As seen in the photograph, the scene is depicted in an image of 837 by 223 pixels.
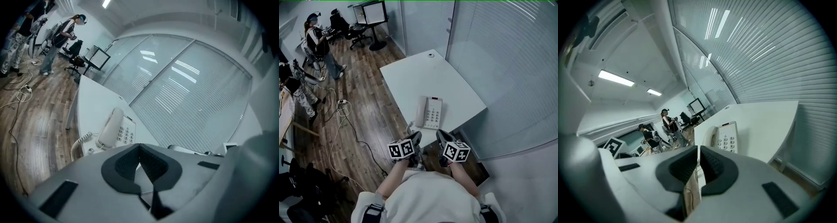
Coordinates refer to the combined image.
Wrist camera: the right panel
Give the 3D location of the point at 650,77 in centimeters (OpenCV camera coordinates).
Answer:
(-242.7, -174.6, 266.2)

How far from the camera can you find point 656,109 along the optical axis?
4676 mm

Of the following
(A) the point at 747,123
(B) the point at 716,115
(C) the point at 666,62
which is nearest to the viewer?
(A) the point at 747,123

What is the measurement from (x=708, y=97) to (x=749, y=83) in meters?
1.334

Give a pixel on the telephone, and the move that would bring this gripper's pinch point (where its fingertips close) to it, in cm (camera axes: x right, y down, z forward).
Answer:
[726, 137], offset (13.2, 6.3, 16.8)

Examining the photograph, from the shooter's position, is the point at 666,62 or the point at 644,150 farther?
the point at 666,62

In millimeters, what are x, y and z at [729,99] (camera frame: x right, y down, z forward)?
(439, -169, 872)

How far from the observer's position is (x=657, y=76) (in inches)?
117.86

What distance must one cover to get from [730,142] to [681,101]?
487.1 centimetres

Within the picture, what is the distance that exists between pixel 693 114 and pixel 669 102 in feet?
10.013

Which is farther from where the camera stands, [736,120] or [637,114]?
[637,114]

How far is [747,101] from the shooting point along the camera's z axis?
58.5cm

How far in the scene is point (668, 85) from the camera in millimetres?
4555

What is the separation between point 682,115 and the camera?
381.1 centimetres

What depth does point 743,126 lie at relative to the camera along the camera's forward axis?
352 millimetres

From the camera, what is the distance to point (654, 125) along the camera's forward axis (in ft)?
12.733

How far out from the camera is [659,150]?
178.3 centimetres

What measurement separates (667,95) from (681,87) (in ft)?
3.923
